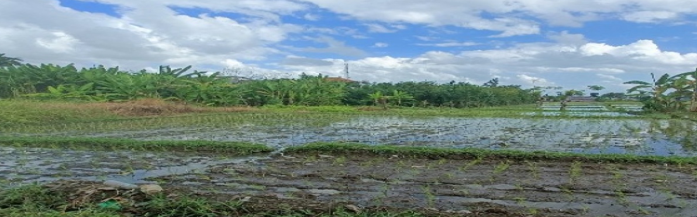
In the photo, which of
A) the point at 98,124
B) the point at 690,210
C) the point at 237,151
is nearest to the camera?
the point at 690,210

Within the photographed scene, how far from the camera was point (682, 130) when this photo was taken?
46.4 feet

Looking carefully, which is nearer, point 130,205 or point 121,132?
point 130,205

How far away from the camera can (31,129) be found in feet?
52.0

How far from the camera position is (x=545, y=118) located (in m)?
19.8

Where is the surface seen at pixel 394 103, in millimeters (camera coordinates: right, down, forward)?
(3617, -366, 36357)

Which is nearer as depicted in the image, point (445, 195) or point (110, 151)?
point (445, 195)

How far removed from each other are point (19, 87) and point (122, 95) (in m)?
6.56

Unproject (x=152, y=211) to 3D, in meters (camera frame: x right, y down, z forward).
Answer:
(-1.89, 1.02, 4.99)

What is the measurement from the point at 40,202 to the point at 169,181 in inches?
73.4

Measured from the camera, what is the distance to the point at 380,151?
9276 millimetres

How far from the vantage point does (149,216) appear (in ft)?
16.0

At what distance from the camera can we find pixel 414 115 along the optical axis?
23.8 m

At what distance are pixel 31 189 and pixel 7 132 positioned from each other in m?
11.0

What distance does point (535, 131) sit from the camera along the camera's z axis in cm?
1434

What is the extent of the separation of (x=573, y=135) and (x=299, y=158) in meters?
8.31

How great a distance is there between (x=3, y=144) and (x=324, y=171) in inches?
310

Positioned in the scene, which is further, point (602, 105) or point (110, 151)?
point (602, 105)

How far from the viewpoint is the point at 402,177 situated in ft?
22.7

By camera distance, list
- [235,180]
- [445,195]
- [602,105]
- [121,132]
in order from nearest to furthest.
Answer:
[445,195] < [235,180] < [121,132] < [602,105]

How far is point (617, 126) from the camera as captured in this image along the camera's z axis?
1565cm

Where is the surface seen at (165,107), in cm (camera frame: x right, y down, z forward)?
(-877, -3, 2490)

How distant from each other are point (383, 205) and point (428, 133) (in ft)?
29.2
